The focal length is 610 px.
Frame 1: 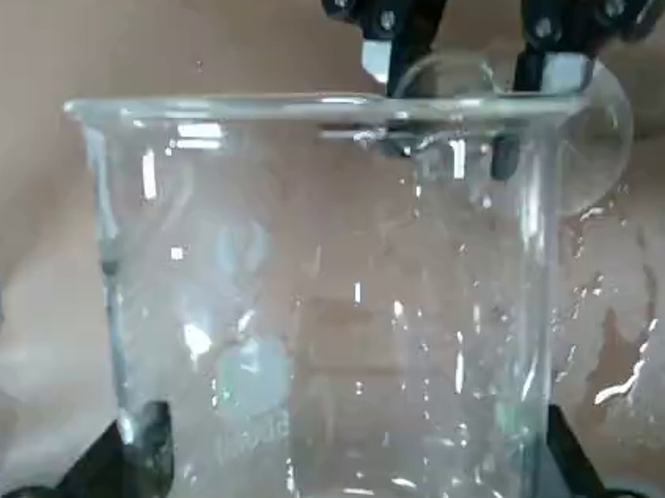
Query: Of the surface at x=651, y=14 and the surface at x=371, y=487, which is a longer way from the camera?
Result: That's the surface at x=371, y=487.
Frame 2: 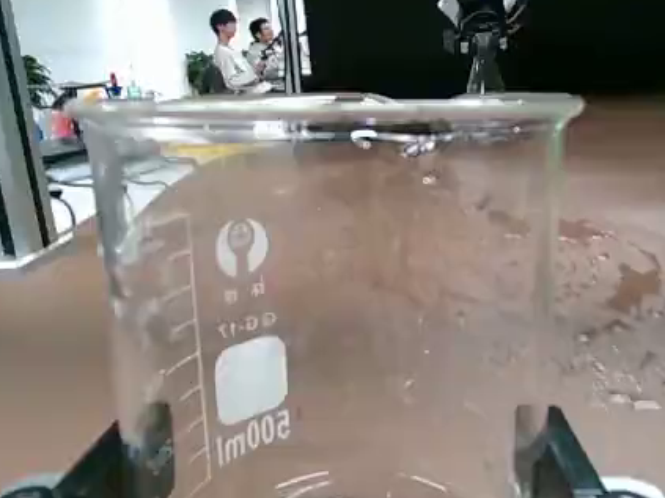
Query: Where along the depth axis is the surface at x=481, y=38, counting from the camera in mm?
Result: Estimated at 897 mm.
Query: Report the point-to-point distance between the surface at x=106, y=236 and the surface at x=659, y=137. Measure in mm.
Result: 926 mm
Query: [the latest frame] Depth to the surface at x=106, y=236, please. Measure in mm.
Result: About 123 mm.
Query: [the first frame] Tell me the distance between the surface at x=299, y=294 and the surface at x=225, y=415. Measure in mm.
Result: Around 54 mm.
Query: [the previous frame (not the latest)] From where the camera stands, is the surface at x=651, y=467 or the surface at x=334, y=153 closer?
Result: That would be the surface at x=334, y=153.
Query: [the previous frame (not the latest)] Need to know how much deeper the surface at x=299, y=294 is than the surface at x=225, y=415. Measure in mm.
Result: I'd say 33 mm.
